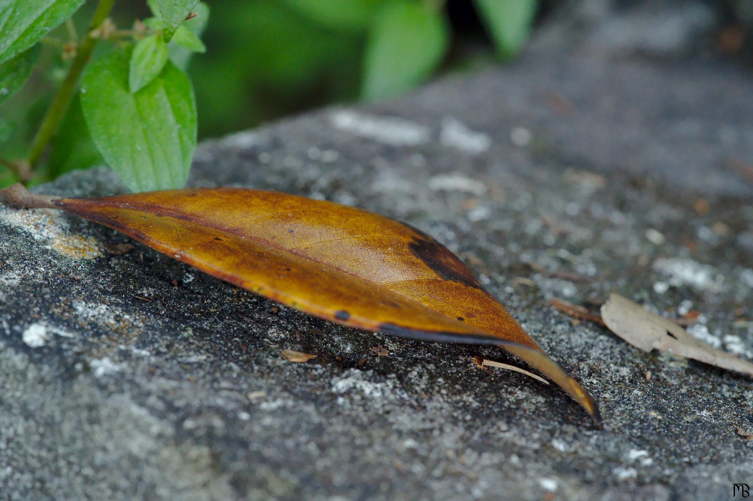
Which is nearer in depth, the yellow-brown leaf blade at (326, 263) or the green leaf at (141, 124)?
the yellow-brown leaf blade
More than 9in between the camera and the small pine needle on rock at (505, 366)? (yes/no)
no
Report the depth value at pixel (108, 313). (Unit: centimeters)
roughly 13.4cm
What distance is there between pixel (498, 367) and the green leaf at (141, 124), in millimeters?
roughly 70mm
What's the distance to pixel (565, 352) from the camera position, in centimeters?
roughly 15.1cm
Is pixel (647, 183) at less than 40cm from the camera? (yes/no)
yes
